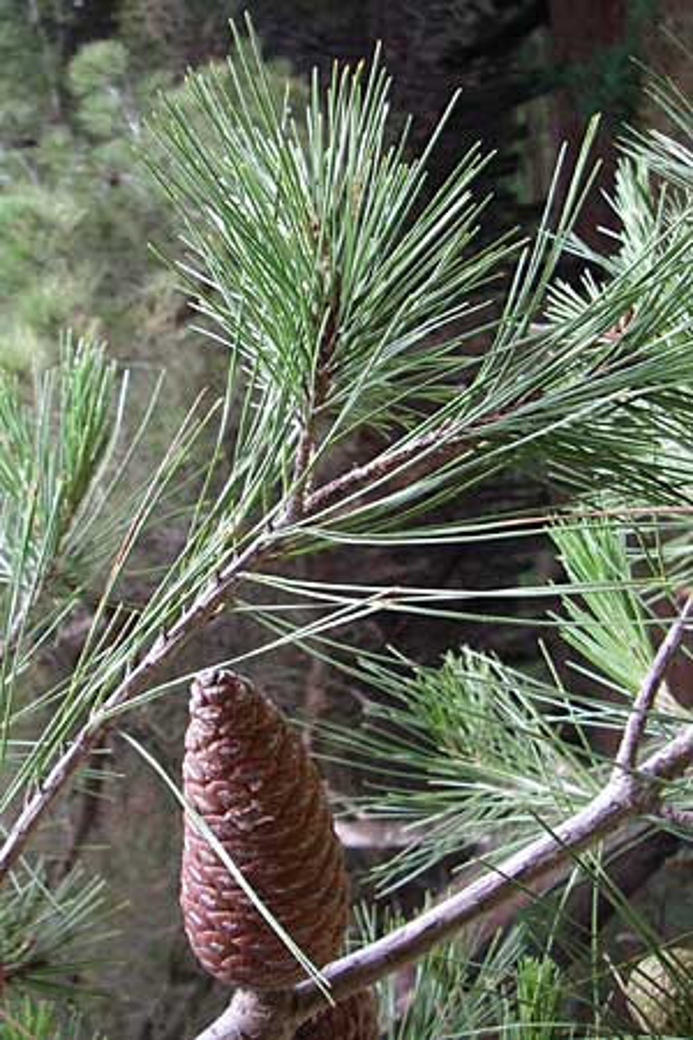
The point at <1, 435> is it farther from camera than the point at <550, 384>?
1. Yes
2. No
Answer:
1
Looking at this photo, what's the depth of the point at <664, 364>?
1. 601 mm
2. 296 mm
3. 855 mm
4. 422 mm
Answer:
1
What's the distance from my viewpoint to the pine cone located at <257, 840>?
1. 646 mm
2. 348 mm
Answer:
1
